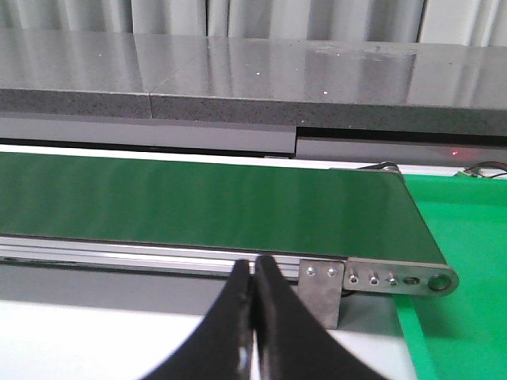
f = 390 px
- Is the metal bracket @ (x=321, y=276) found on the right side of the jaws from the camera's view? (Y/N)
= Y
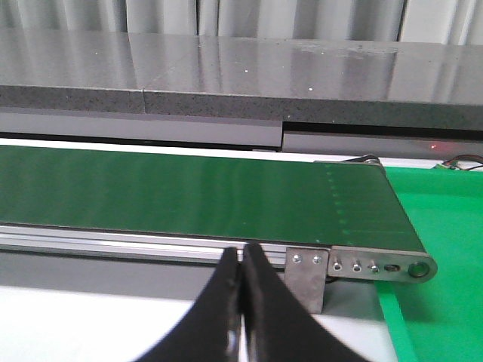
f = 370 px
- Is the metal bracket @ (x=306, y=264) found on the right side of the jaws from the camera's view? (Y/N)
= Y
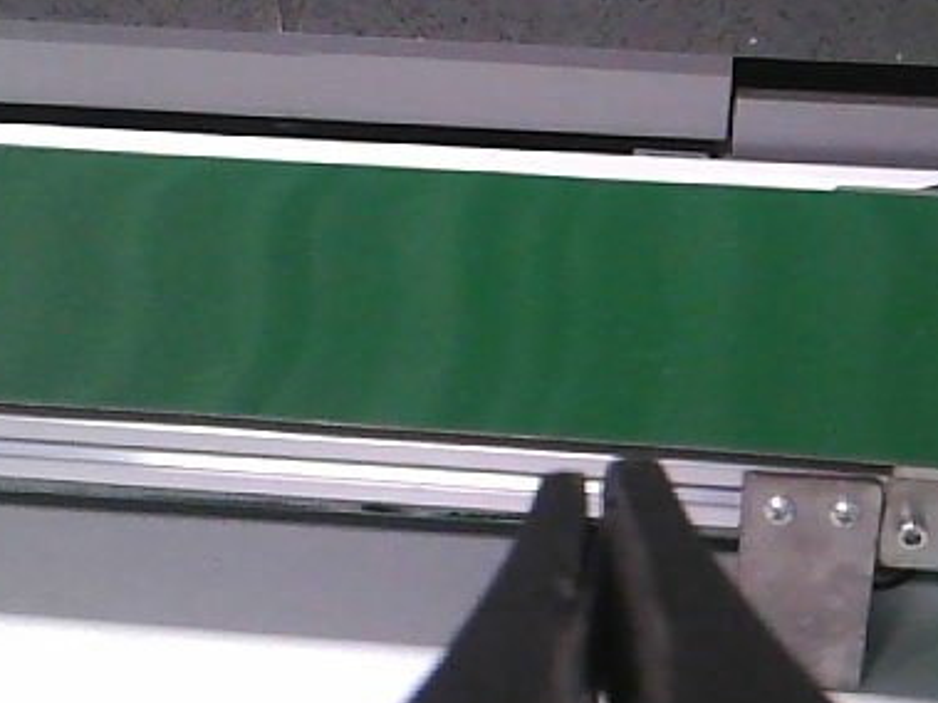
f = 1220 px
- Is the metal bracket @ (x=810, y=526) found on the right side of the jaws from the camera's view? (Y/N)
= Y
